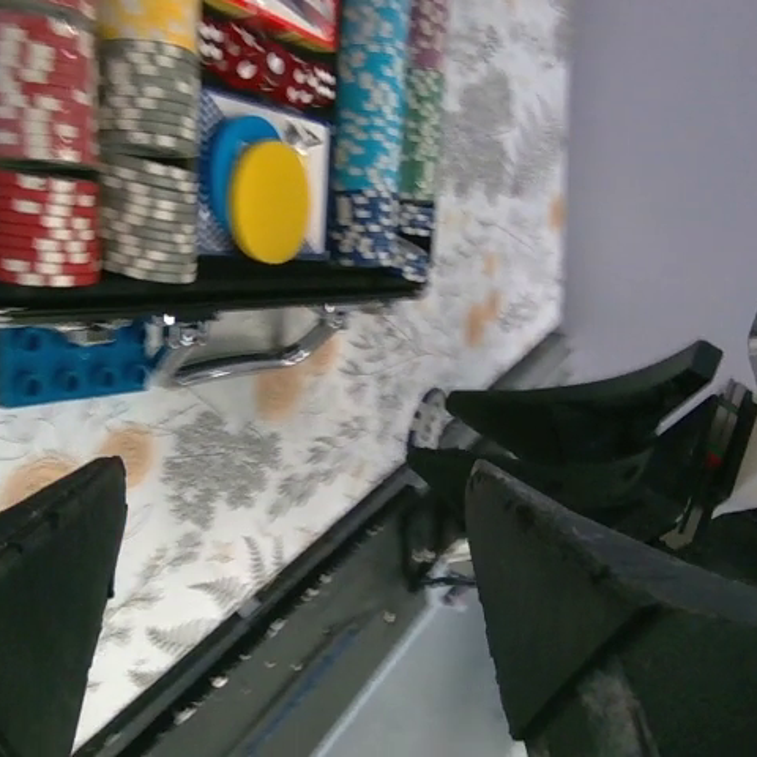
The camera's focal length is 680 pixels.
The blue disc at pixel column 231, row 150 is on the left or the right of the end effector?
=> left
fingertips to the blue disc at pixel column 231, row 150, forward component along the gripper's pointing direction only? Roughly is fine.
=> 6 inches
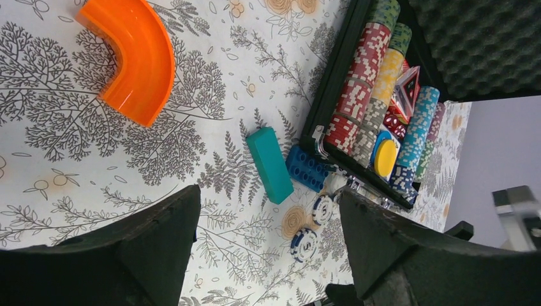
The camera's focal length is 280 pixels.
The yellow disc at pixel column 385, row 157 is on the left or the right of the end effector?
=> right
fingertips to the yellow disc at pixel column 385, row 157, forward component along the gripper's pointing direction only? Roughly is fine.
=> 6 inches
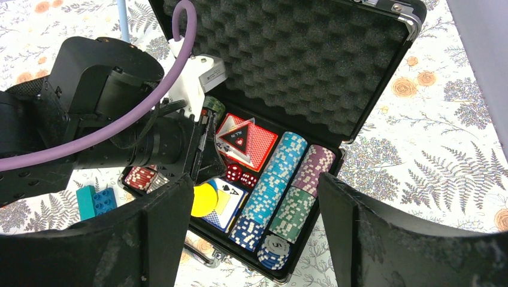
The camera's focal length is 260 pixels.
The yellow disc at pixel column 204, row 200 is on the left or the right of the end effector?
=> left
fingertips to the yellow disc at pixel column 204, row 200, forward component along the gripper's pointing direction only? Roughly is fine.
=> 4 inches
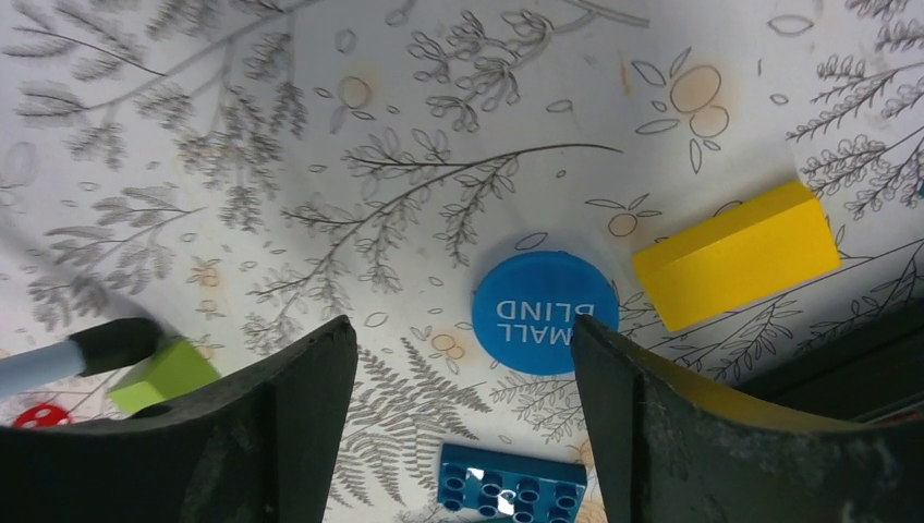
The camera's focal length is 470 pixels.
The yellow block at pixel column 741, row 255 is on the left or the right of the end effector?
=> right
